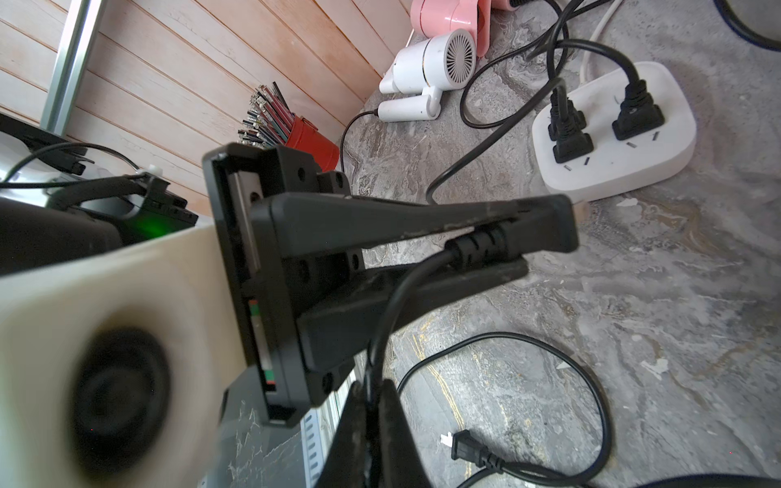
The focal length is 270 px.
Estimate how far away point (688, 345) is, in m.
0.180
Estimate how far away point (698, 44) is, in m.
0.223
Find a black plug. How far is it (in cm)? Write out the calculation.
Location: (641, 116)
Opposite edges: (624, 89), (642, 132)
Size in the image = √((642 − 624)² + (132 − 89)²) = 47 px
Actual size ≈ 3.4 cm
Distance from the camera = focal length × actual size ÷ size in the image = 270 × 3.4 ÷ 47 = 19.5 cm
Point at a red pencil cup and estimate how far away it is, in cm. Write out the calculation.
Location: (305, 139)
Opposite edges: (291, 130), (338, 160)
Size in the image = √((338 − 291)² + (160 − 130)²) = 56 px
Actual size ≈ 10.8 cm
Distance from the camera = focal length × actual size ÷ size in the image = 270 × 10.8 ÷ 56 = 52.1 cm
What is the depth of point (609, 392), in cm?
19.8
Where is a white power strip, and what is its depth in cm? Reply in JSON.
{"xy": [627, 165], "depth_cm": 20.7}
